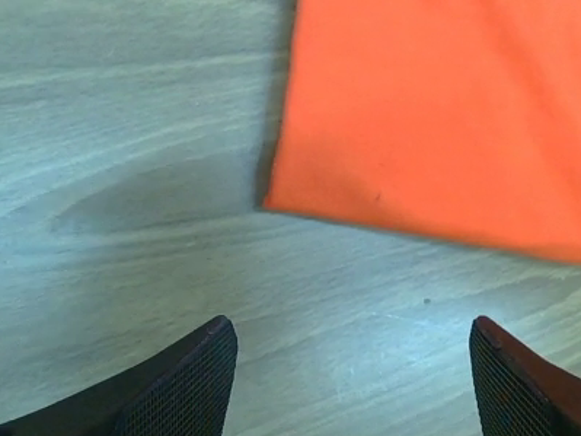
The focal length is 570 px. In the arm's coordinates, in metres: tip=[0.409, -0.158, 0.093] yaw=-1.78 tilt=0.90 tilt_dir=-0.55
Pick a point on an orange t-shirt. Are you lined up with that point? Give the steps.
Orange t-shirt: pixel (520, 75)
Spot straight below the gripper: (279, 297)
Error right in the picture ~ 0.100 m
Error up in the picture ~ 0.091 m
Picture right, in the arm's axes = (cos(yaw), sin(yaw)) = (cos(-1.78), sin(-1.78)) = (-0.208, -0.978)
Picture up, in the arm's axes = (-sin(yaw), cos(yaw)) = (0.978, -0.208)
Move = error right * picture right + error up * picture up = 0.100 * (-0.208, -0.978) + 0.091 * (0.978, -0.208) = (0.068, -0.117) m
Goal = tip + move = (0.409, -0.158) + (0.068, -0.117) = (0.477, -0.275) m
Length of the move = sqrt(0.068**2 + (-0.117)**2) = 0.135 m
Lined up (within 0.02 m)? 0.135 >= 0.02, so no
